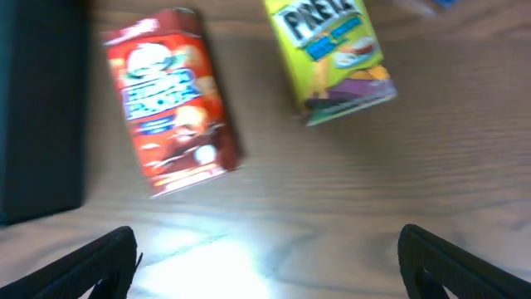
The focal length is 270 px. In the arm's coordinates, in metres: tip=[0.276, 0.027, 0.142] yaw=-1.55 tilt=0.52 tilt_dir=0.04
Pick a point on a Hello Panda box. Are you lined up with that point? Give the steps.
Hello Panda box: at (158, 55)
Spot straight below the gripper: (265, 201)
Error right in the picture ≈ -0.085 m
Error up in the picture ≈ 0.118 m
Picture right, in the arm's axes = (cos(yaw), sin(yaw)) = (cos(-1.55), sin(-1.55)) = (0.021, -1.000)
Picture up, in the arm's axes = (-sin(yaw), cos(yaw)) = (1.000, 0.021)
Move = error right * picture right + error up * picture up = -0.085 * (0.021, -1.000) + 0.118 * (1.000, 0.021) = (0.116, 0.087) m
Target = tip + move = (0.276, 0.027) + (0.116, 0.087) = (0.392, 0.114) m
Length of the move = sqrt(0.116^2 + 0.087^2) = 0.145 m
Lined up (within 0.02 m)? 0.145 >= 0.02, so no
